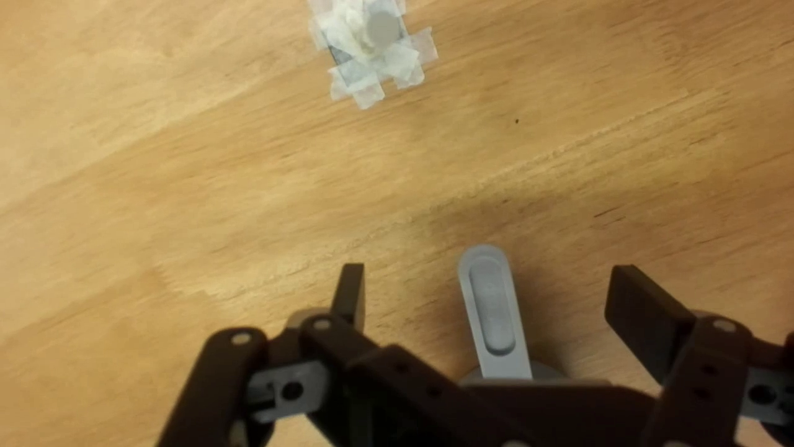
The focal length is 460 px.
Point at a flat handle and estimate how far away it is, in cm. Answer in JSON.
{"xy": [494, 311], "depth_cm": 17.1}
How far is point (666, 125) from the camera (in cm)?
19.9
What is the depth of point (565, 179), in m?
0.209
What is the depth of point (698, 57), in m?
0.188
